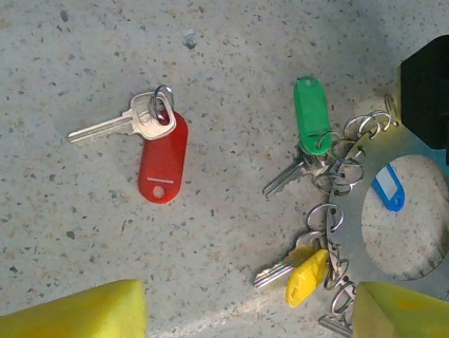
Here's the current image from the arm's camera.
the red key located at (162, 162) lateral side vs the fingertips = left
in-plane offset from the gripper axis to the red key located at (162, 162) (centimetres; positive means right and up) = (-5, -3)
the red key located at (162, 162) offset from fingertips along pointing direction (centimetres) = 12
